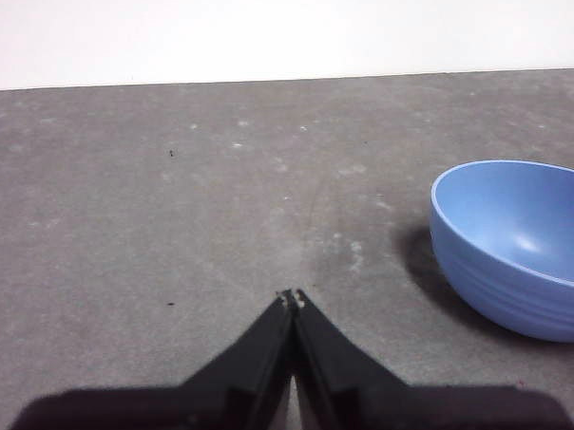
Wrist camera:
**Work out how far the surface at (286, 31) is from the camera's viewpoint.**
746 millimeters

**depth from camera for the dark grey table seen at (172, 198)**
418 millimeters

**What's the depth of the surface at (386, 123) in this frame?**
605 millimeters

**How far does the surface at (396, 298) lie from the point of view of this shot?**
308 millimeters

**Depth of the surface at (398, 307) from the viewer?**
301 millimeters

**How far off is the surface at (465, 335) from whoever took this picture?**
280 millimeters

